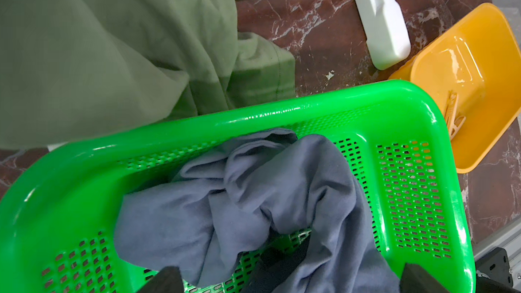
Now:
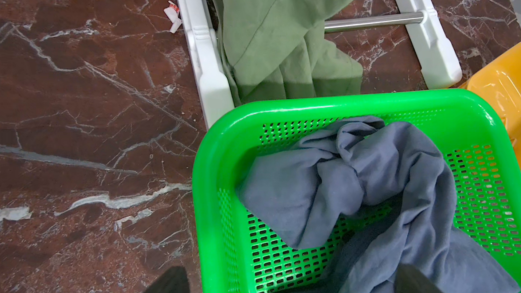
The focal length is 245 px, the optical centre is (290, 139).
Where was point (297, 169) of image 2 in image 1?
[180, 206]
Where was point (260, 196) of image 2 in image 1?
[134, 243]
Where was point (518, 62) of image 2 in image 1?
[477, 27]
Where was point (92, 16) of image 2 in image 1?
out of view
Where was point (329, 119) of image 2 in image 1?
[219, 139]
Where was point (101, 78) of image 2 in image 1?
out of view
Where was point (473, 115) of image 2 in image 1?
[411, 109]
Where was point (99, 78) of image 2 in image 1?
out of view
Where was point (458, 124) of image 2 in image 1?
[396, 118]
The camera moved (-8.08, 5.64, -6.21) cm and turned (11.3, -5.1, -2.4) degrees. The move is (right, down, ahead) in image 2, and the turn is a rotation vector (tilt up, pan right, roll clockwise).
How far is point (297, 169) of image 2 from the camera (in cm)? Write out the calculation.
Match in image 1: (180, 206)
Lens distortion: small
Without the rotation = (180, 206) rotated by (-11.3, 5.1, 2.4) degrees = (194, 253)
Disparity in x = 194 - 297 = -103 px
Pixels from centre = 194 - 290 = -96 px
Depth = (focal length · move right - pixels from centre · move ahead) / disparity = (245 · (-8.08) - (-96) · (-6.21)) / (-103) = (-1979.6 - 596.16) / (-103) = -2575.76 / (-103) = 25.0 cm
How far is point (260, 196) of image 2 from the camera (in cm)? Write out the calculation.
Match in image 1: (134, 243)
Lens distortion: small, but non-square pixels can throw off triangulation
Depth by eye ≈ 24.9 cm
